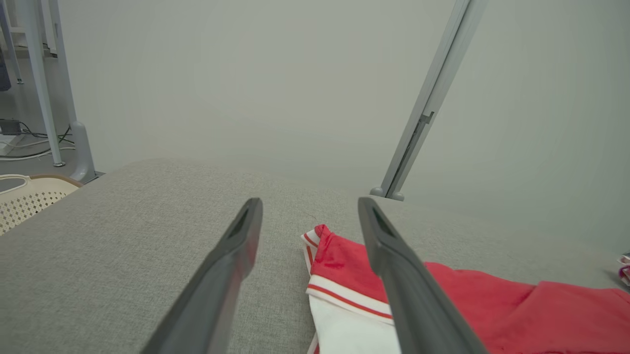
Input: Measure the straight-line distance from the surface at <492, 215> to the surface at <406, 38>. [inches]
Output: 25.2 in
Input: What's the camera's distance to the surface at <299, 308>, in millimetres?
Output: 202 mm
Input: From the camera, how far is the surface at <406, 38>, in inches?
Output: 22.9 in
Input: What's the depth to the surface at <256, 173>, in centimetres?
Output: 41.8 cm
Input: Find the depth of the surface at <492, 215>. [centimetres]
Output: 80.6 cm
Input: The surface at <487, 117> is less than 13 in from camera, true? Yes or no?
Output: No
